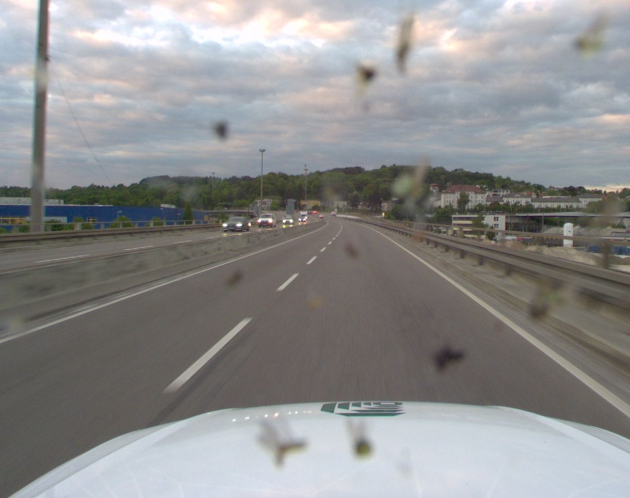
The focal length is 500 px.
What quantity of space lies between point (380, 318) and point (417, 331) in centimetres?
93

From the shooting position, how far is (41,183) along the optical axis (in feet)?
108

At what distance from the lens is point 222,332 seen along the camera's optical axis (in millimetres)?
6829

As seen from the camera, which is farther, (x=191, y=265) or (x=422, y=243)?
(x=422, y=243)

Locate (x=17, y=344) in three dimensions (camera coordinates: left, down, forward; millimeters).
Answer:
(3639, 1143, 6642)

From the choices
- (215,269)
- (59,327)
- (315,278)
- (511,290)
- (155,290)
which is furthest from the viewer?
(215,269)

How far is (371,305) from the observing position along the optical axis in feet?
27.6

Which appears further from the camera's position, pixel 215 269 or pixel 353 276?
pixel 215 269

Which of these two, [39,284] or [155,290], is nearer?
[39,284]

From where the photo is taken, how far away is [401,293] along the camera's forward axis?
967 centimetres

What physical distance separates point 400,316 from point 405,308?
0.63 metres

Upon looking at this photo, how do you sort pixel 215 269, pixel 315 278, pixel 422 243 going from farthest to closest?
pixel 422 243, pixel 215 269, pixel 315 278

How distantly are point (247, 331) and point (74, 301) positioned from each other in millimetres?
4128

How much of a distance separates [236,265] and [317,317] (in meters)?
8.93

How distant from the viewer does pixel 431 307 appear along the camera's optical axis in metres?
8.12

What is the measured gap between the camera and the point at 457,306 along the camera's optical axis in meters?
8.07

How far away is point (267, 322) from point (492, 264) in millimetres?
6711

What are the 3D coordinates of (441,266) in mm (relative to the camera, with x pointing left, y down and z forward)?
(-3816, 488, 14672)

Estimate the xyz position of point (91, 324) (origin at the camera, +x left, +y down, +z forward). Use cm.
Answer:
(319, 106, 764)

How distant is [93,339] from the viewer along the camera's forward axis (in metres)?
6.70

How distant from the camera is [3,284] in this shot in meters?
8.59

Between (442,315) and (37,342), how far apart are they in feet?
17.9

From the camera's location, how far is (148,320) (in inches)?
308
